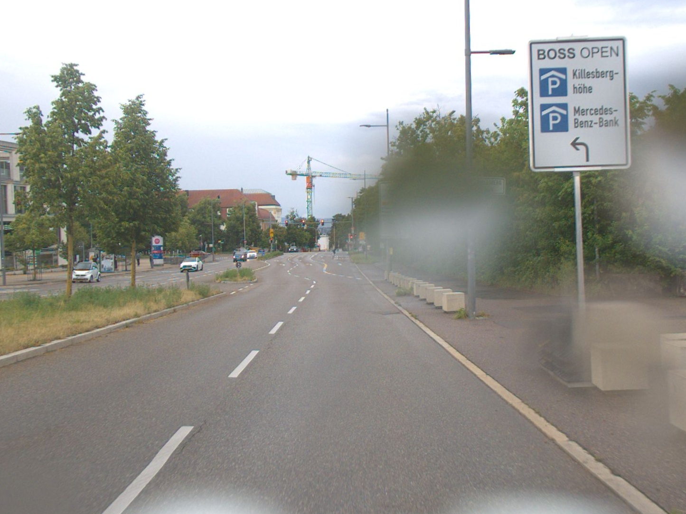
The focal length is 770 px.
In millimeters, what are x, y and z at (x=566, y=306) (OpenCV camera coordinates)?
(6012, 1261, 20499)

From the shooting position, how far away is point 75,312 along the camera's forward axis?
18380mm

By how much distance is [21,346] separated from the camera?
12.2 meters

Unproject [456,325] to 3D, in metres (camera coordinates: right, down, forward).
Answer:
(2.53, 1.46, 17.08)

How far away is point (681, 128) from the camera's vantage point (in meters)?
25.8

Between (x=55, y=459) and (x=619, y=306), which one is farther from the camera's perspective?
(x=619, y=306)

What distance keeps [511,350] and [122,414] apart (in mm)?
6993

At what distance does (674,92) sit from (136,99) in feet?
64.1

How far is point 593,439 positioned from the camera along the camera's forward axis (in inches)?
260

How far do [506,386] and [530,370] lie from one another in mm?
1101

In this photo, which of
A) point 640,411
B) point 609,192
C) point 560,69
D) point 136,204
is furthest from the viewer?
point 136,204

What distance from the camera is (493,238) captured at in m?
33.2

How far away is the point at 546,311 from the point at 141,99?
17.6 metres

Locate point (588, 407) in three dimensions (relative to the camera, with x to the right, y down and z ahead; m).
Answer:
(2.52, 1.47, 7.83)

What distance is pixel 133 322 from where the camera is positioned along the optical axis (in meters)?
17.4

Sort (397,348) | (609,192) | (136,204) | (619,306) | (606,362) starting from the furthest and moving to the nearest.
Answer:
1. (136,204)
2. (609,192)
3. (619,306)
4. (397,348)
5. (606,362)

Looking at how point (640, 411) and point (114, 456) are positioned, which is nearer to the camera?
point (114, 456)

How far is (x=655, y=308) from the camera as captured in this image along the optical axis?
1850 centimetres

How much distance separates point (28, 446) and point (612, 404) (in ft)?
18.6

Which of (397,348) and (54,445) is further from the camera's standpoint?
(397,348)

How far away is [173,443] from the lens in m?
6.49

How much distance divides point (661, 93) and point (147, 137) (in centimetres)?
1805

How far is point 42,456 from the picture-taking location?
241 inches
